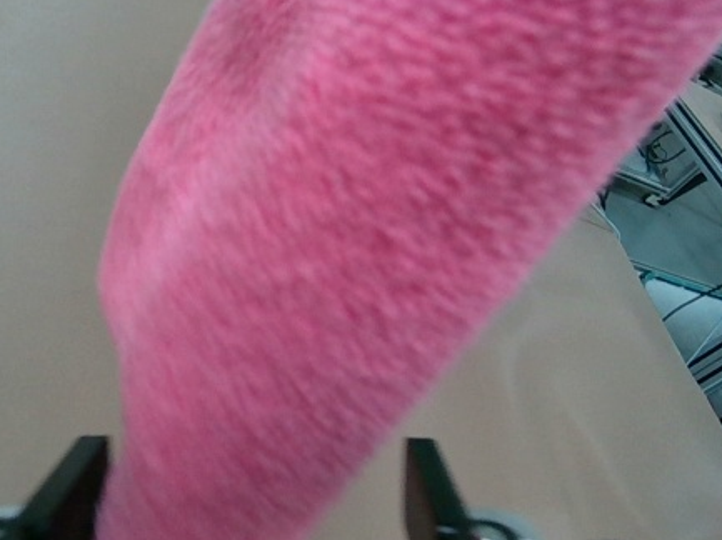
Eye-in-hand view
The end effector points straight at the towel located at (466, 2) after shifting 36 mm right and 100 mm up.
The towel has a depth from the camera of 98 mm.
